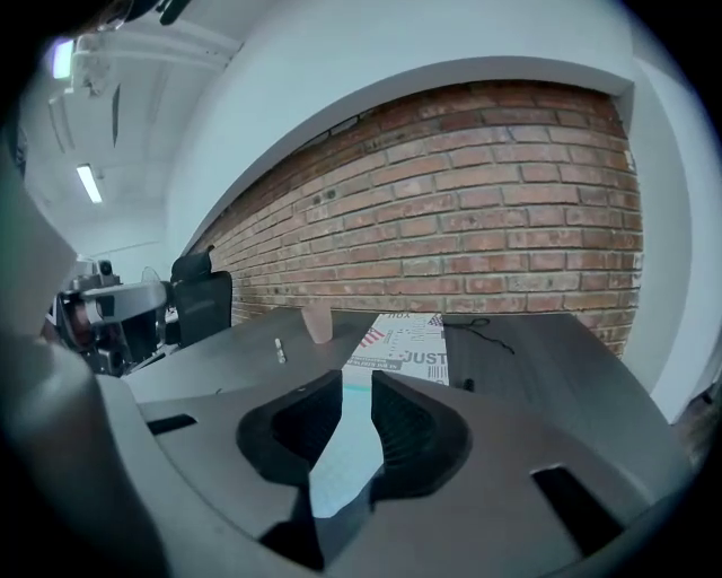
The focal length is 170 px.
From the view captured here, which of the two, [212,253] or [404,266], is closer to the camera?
[404,266]

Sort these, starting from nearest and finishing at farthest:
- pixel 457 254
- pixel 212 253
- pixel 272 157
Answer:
pixel 457 254
pixel 272 157
pixel 212 253

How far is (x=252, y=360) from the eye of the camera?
0.39m

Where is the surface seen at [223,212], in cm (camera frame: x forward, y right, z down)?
(100.8, -100.8, -53.9)

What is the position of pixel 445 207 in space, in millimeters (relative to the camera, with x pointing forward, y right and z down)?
(414, 233, -214)

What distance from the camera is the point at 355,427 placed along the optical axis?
194 millimetres

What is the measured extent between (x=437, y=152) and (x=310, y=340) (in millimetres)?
642

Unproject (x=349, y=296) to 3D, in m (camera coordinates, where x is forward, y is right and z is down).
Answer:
(0.640, -0.041, 0.041)

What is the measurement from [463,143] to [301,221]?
0.63 meters

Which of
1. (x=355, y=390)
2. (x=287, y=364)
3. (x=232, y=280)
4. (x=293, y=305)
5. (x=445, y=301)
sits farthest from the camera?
(x=232, y=280)

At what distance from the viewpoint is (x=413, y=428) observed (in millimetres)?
66

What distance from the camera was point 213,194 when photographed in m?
0.79

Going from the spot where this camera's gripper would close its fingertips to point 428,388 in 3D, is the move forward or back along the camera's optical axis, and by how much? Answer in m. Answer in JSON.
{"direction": "back", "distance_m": 0.030}

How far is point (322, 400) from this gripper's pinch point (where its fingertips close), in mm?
31

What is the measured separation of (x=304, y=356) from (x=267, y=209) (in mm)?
741

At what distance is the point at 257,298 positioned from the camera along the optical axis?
995 mm

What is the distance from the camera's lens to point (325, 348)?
415 mm

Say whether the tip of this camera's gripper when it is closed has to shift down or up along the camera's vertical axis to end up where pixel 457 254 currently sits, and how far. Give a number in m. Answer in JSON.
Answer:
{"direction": "up", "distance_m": 0.139}

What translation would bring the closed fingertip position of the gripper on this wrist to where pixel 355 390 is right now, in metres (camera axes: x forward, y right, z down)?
(0.148, 0.000, 0.120)

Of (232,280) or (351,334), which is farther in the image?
(232,280)

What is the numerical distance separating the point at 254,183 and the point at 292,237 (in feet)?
1.48

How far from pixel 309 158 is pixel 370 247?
0.45 m

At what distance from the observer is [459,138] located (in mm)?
338

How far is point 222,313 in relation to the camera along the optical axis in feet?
2.46

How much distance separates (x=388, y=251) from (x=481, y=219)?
0.919 feet

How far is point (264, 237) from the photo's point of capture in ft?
2.68

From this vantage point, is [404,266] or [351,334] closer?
[351,334]
